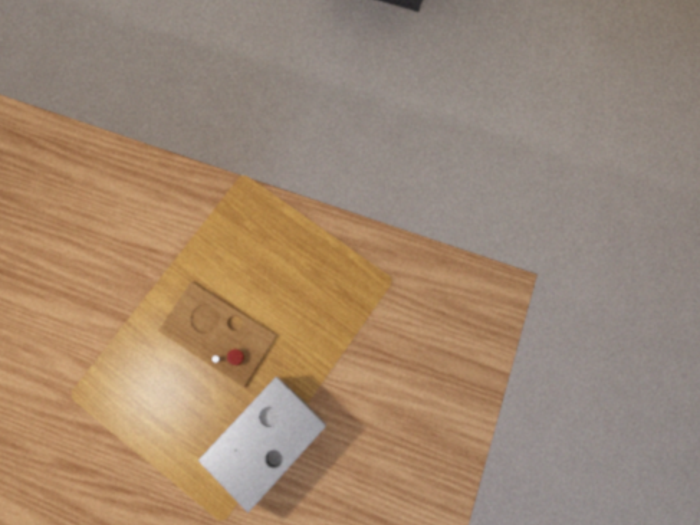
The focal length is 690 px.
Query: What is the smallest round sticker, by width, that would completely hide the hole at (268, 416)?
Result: About 2.5 cm.
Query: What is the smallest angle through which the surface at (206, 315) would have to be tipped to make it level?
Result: About 1°.
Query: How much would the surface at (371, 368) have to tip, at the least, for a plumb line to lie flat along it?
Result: About 90°.
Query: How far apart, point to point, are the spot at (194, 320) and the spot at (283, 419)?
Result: About 20.0 cm.
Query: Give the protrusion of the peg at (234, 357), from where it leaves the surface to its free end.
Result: About 2.0 cm.
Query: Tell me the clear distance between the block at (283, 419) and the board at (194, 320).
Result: About 2.6 cm.
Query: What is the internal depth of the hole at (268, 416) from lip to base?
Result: About 1.5 cm.
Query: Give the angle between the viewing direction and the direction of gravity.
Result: About 10°.
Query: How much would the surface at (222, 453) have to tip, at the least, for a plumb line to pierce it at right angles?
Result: About 0°.
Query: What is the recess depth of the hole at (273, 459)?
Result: About 3.9 cm.
